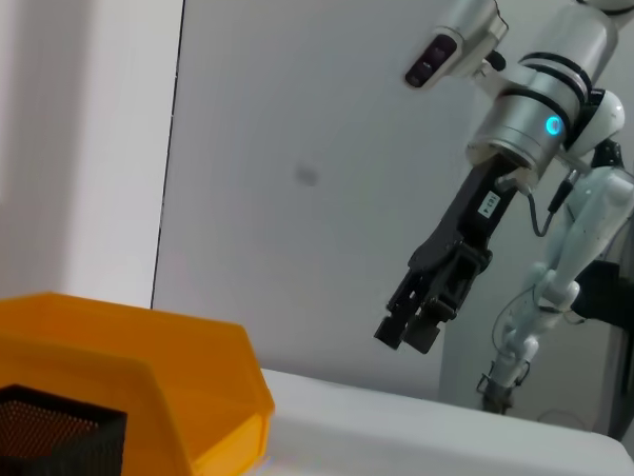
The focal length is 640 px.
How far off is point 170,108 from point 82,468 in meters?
0.63

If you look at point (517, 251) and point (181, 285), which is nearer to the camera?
point (181, 285)

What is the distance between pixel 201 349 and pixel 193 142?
0.42 m

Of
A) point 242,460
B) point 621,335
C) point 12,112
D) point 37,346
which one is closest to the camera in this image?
point 37,346

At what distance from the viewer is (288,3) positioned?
828 millimetres

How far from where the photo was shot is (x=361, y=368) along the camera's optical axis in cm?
83.1

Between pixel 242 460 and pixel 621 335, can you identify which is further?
pixel 621 335

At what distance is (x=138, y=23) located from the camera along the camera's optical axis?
2.492ft

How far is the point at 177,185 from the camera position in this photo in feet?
2.84

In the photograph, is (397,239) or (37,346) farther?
(397,239)

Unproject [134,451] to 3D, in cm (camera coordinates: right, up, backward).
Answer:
(-10.8, -12.6, -38.2)

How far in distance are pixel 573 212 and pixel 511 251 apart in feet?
0.72

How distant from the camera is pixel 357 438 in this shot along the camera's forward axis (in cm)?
61.5

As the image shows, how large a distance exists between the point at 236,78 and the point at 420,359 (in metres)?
0.44

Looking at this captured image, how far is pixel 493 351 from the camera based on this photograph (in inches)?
80.89

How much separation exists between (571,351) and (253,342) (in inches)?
57.67

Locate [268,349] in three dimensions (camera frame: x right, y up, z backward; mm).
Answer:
(-65, -148, -852)

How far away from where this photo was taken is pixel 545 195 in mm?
1999

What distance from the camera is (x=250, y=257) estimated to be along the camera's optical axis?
2.791 ft

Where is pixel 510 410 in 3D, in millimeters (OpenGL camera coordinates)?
(613, -548, -2054)

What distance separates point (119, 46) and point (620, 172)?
1.48 metres

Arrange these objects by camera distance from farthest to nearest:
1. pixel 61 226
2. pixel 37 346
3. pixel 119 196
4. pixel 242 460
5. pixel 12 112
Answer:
1. pixel 119 196
2. pixel 61 226
3. pixel 12 112
4. pixel 242 460
5. pixel 37 346

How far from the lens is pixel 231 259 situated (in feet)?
2.81
